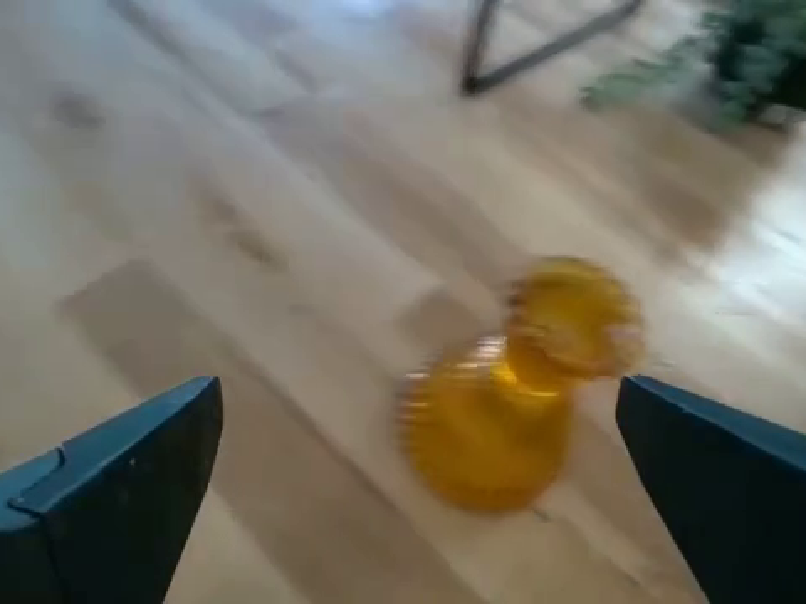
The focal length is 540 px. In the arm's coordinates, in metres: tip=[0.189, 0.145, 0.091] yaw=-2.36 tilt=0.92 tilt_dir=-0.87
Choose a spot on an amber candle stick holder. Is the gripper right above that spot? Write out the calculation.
Amber candle stick holder: pixel (487, 403)
Spot straight below the gripper: (381, 505)
Gap right in the image ≈ 0.042 m
Gap up in the image ≈ 0.038 m
Image right, in the arm's axes = (cos(yaw), sin(yaw)) = (cos(-2.36), sin(-2.36)) = (-0.710, -0.704)
Image up, in the arm's axes = (-sin(yaw), cos(yaw)) = (0.704, -0.710)
Move = gap right × image right + gap up × image up = 0.042 × (-0.710, -0.704) + 0.038 × (0.704, -0.710) = (-0.003, -0.057) m
New position = tip + move = (0.189, 0.145) + (-0.003, -0.057) = (0.186, 0.088) m
Distance to move = √((-0.003)² + (-0.057)²) = 0.057 m
Lined up (within 0.02 m)? 0.057 ≥ 0.02, so no
